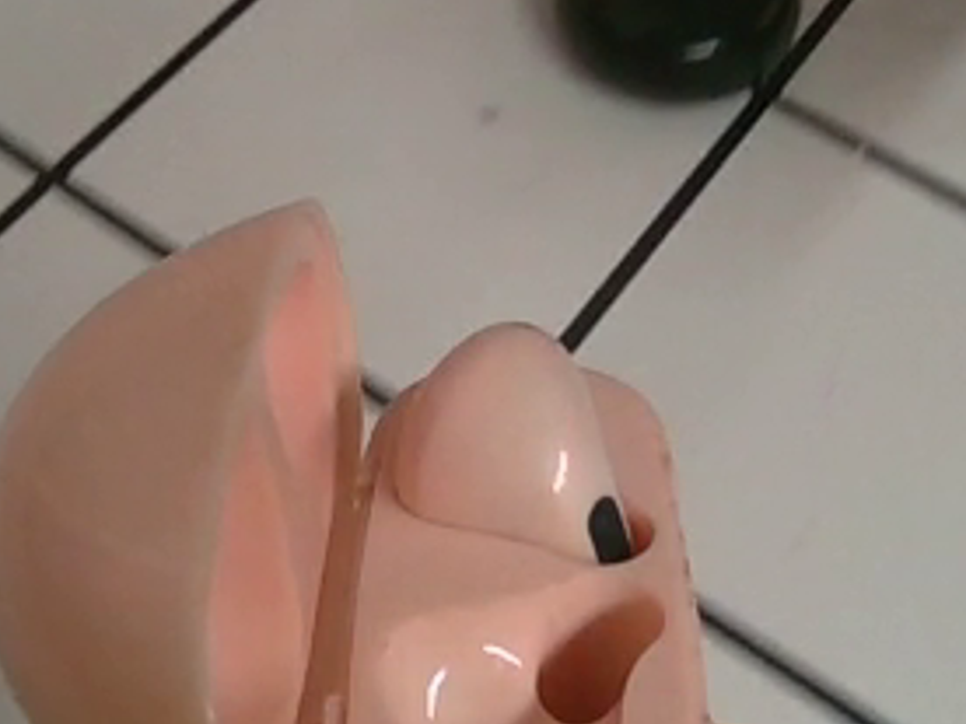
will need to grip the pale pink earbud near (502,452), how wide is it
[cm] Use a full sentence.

A grasp on the pale pink earbud near (502,452) requires a jaw opening of about 1.3 centimeters.

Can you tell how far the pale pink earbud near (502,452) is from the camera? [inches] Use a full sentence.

The pale pink earbud near (502,452) sits 3.3 inches from the camera.

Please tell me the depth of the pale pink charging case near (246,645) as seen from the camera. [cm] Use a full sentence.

From where the picture was taken, the pale pink charging case near (246,645) is about 7.0 centimeters away.

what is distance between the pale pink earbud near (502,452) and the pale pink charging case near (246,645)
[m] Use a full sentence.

Measured in 3D, the distance from the pale pink earbud near (502,452) to the pale pink charging case near (246,645) is 0.020 meters.

